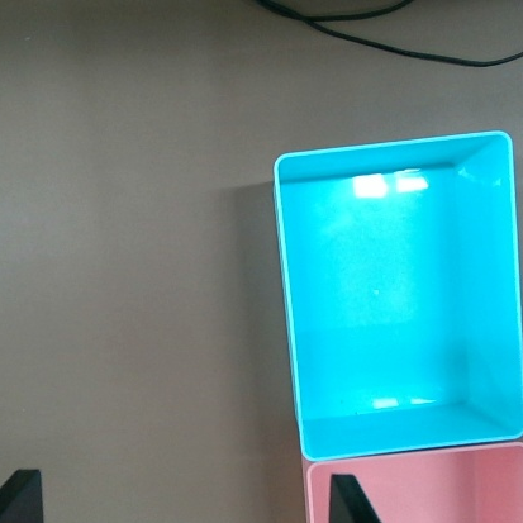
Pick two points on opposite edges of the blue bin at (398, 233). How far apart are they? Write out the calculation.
Real size ≈ 25.2 cm
Edge pixels: (287, 308), (518, 285)
Size in pixels = √((518 − 287)² + (308 − 285)²) = 232 px
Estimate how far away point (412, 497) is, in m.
0.626
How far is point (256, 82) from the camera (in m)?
0.583
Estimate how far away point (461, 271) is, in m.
0.603
